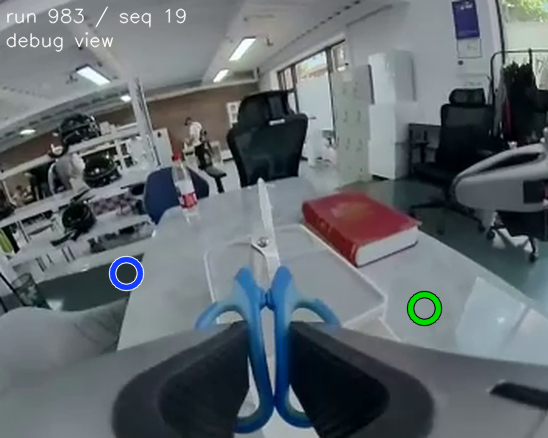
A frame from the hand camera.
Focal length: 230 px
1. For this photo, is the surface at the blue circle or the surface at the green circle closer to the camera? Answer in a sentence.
Measured from the camera, the closer of the surface at the blue circle and the surface at the green circle is the surface at the green circle.
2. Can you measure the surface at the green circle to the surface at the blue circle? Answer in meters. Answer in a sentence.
The real-world distance between the surface at the green circle and the surface at the blue circle is approximately 2.34 meters.
